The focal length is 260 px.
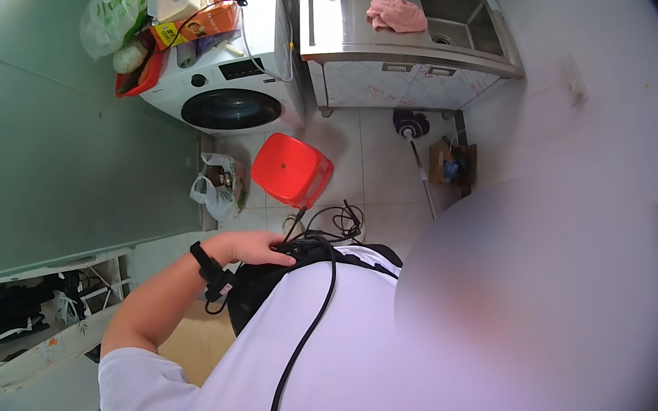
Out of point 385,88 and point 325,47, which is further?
point 325,47

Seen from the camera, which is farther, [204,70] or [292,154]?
[292,154]

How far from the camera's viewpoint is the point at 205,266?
36.3 centimetres

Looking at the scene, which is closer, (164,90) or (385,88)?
(164,90)

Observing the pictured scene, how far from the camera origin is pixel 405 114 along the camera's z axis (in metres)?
1.353

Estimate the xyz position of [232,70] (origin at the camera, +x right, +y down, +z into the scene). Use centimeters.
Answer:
(-31.2, -44.7, 71.7)

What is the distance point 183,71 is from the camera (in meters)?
0.672

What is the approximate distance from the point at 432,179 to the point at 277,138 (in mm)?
863

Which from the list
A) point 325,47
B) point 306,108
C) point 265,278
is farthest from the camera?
point 306,108

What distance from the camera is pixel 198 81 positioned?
0.722 meters

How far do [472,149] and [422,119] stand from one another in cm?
34.8

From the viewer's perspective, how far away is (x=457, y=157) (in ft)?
4.137

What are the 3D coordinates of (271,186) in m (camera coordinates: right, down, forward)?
(-0.250, -0.081, 1.104)

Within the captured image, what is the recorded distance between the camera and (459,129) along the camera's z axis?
1317mm

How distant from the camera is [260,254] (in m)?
0.416

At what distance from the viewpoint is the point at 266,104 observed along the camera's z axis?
102.9 centimetres

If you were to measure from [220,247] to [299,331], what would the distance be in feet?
0.664

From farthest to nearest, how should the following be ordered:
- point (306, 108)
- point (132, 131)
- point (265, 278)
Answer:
point (306, 108) > point (132, 131) > point (265, 278)

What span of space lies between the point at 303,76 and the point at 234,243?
44.92 inches

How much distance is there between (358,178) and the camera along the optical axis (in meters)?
1.415

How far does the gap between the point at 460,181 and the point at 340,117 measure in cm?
76.3

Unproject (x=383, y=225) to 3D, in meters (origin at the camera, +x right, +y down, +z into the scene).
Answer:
(0.298, 0.111, 1.393)

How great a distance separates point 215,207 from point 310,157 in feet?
1.913
